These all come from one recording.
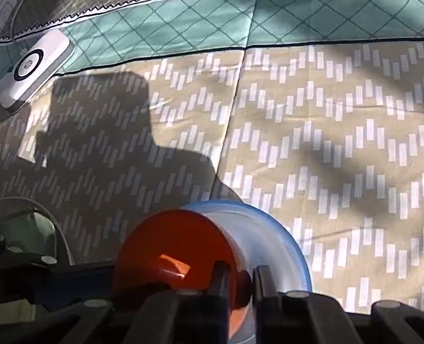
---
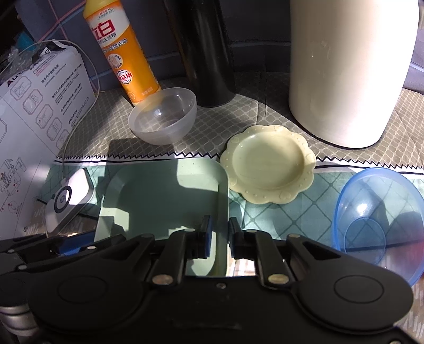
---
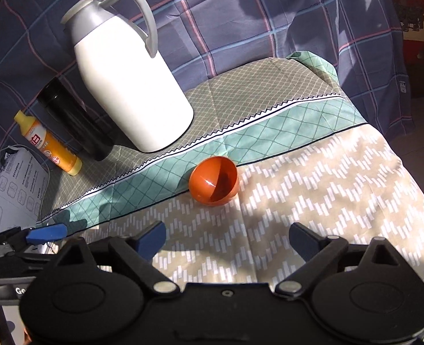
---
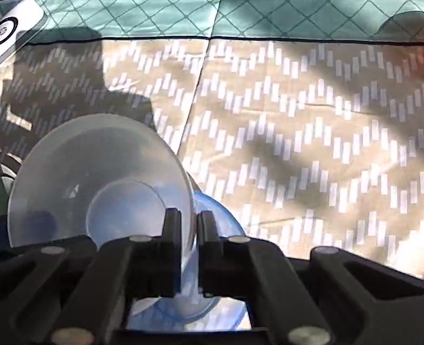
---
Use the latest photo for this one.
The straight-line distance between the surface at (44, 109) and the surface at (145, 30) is 0.121 m.
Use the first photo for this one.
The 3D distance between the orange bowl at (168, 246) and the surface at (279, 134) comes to 0.156 m.
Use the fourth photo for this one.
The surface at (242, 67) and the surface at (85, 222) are 0.202 m apart.
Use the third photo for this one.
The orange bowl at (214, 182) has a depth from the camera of 0.297 m.
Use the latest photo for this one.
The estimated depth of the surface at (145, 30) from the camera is 0.360 m.
